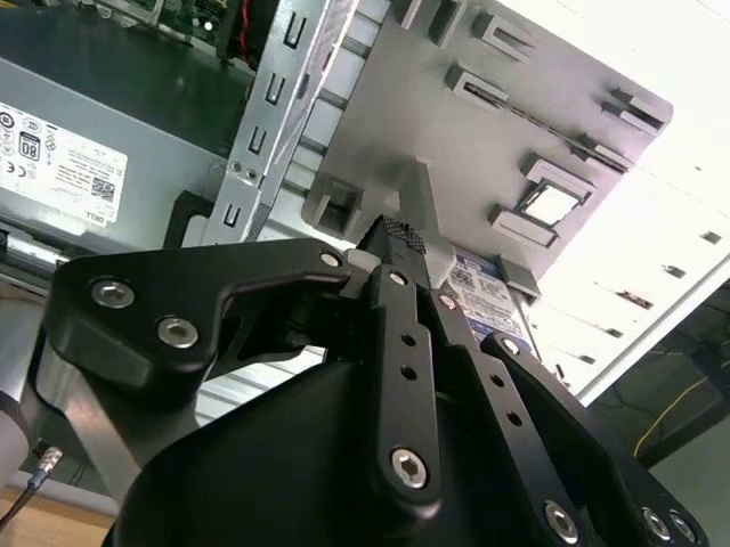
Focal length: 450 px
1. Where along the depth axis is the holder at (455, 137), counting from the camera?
~34.2 cm
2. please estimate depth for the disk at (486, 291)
~34.3 cm
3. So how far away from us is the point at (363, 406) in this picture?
~7.9 cm
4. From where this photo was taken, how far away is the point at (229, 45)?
~29.9 cm
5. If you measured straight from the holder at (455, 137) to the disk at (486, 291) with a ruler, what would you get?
~11.9 cm
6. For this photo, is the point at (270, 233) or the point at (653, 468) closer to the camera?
the point at (270, 233)
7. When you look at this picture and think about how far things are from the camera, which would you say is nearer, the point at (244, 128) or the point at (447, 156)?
the point at (244, 128)
